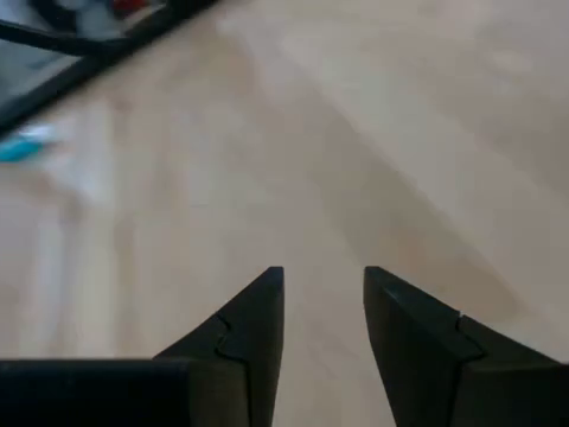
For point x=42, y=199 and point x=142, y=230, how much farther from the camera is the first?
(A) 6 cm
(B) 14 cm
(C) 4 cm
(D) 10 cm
D

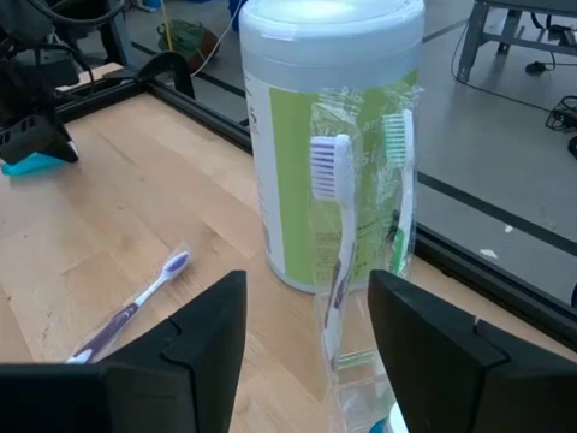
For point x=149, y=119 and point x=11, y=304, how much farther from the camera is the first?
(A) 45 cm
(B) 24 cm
B

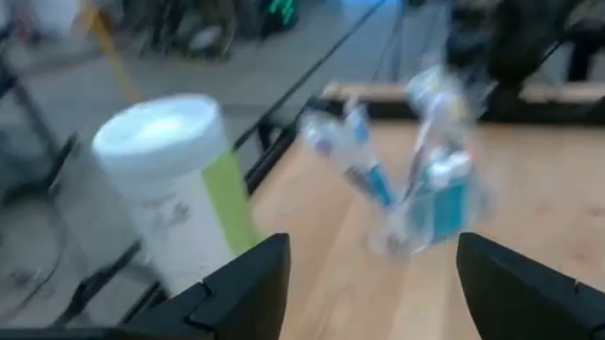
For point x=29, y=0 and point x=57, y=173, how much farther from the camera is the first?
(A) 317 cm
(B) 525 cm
A

